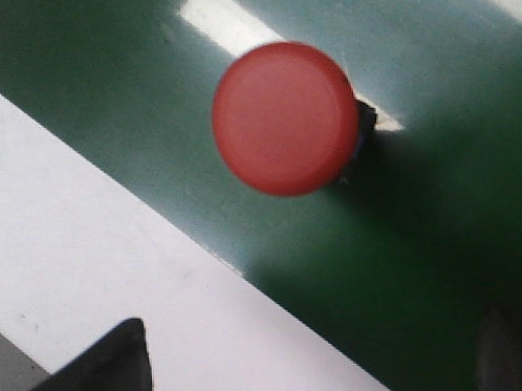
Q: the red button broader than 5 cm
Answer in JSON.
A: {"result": false}
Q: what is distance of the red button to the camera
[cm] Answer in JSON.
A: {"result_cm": 9.1}
